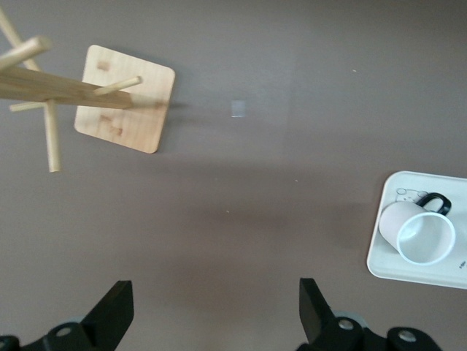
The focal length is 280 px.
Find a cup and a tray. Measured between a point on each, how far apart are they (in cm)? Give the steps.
Cup: at (420, 233), depth: about 54.5 cm
Tray: at (404, 186), depth: about 53.3 cm
Gap across the image: about 10.1 cm
Depth gap = 54.5 - 53.3 = 1.2 cm
Distance = sqrt(gap across the image^2 + depth gap^2) = sqrt(10.1^2 + 1.2^2) = 10.2 cm
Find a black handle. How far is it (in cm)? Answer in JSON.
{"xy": [430, 197], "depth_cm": 51.2}
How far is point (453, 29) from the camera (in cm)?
47.8
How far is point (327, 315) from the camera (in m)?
0.114
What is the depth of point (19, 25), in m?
0.505
